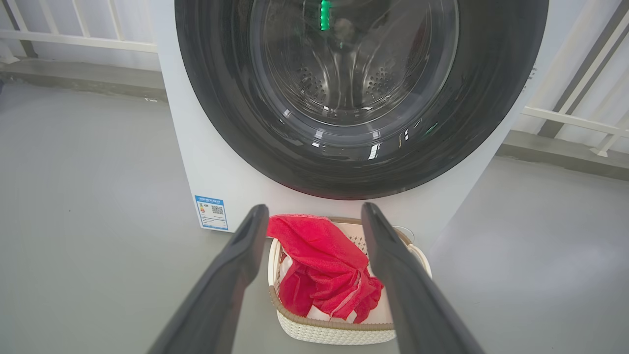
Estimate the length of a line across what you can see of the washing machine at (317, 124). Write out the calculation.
True size ≈ 60.4 cm
Edge pixels: (174, 124), (510, 124)
Size in pixels = 510 − 174 = 336 px
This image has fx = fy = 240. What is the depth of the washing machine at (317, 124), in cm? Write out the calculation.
Depth = focal length × true size / size in pixels = 240 × 60.4 / 336 = 43.1 cm
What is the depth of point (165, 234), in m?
0.618
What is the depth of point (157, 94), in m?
1.138
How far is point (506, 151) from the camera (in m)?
1.245
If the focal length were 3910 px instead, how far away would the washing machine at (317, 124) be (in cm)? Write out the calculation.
Depth = focal length × true size / size in pixels = 3910 × 60.4 / 336 = 702.9 cm
